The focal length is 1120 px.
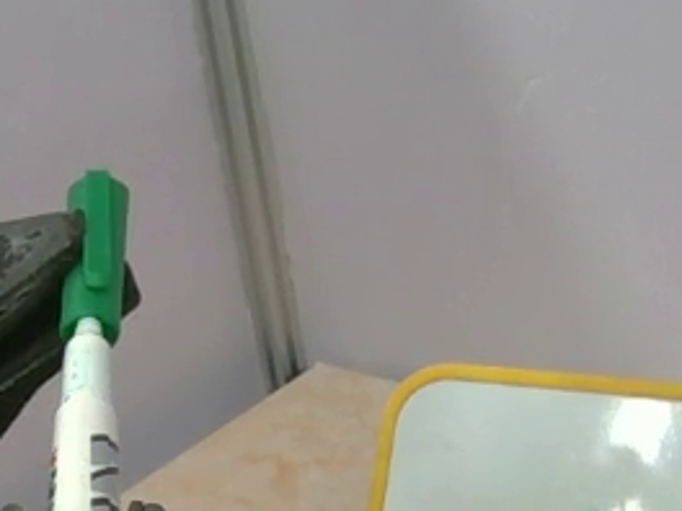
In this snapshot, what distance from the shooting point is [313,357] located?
1.032 meters

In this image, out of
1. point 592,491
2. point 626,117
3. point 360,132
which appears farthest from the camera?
point 360,132

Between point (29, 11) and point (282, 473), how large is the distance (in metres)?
0.391

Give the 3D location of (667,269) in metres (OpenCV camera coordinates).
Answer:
(0.209, 0.012, 0.790)

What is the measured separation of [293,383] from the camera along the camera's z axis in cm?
99.2

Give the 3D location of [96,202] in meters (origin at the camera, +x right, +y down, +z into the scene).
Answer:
(-0.047, -0.010, 0.215)

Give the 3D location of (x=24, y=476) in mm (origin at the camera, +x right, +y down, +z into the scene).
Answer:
(-244, 170, 830)

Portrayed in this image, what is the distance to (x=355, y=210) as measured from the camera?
93.8cm

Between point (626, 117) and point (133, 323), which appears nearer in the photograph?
point (626, 117)

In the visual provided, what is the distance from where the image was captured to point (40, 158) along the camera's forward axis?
82.1 centimetres

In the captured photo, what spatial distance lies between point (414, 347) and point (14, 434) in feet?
1.109

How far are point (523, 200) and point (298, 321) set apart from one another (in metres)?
0.269

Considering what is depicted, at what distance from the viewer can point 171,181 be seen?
0.926 metres

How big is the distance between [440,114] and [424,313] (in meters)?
0.167

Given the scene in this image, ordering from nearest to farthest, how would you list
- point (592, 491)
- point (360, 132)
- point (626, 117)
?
1. point (592, 491)
2. point (626, 117)
3. point (360, 132)

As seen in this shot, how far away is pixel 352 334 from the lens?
990mm

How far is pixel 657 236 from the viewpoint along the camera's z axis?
2.584ft

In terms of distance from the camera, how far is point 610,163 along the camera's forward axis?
787 millimetres

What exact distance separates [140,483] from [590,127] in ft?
1.365

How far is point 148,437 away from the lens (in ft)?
3.074

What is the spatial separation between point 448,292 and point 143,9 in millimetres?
326

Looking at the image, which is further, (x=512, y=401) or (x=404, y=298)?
(x=404, y=298)

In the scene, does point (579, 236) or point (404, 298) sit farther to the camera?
point (404, 298)
